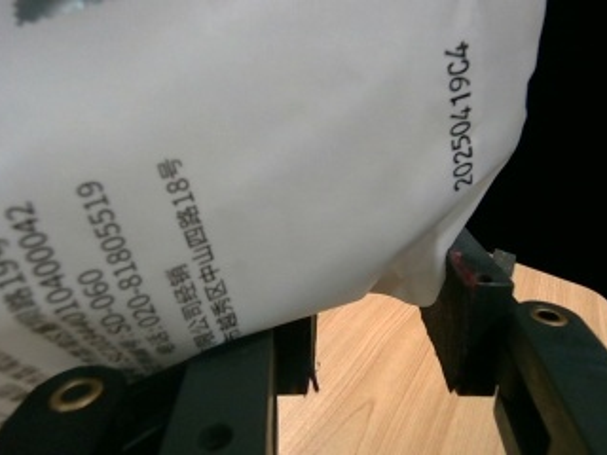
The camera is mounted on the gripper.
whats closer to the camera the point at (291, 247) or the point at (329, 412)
point at (291, 247)
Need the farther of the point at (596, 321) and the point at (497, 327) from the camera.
point at (596, 321)
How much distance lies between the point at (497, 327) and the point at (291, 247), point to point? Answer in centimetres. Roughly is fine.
4
